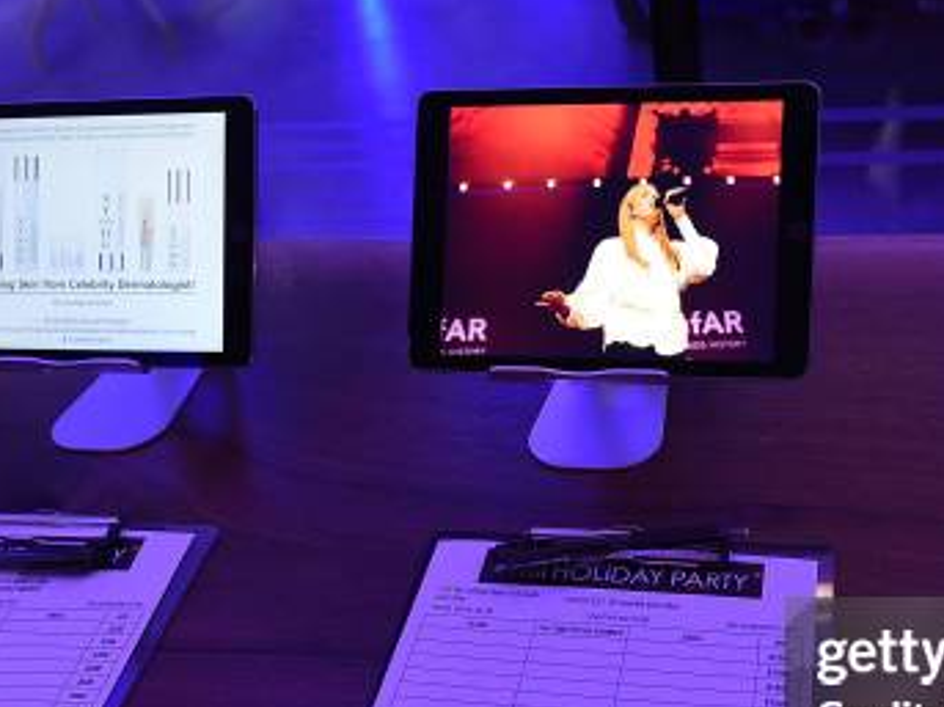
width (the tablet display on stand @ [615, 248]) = 23.6 centimetres
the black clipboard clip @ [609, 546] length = 13.8 centimetres
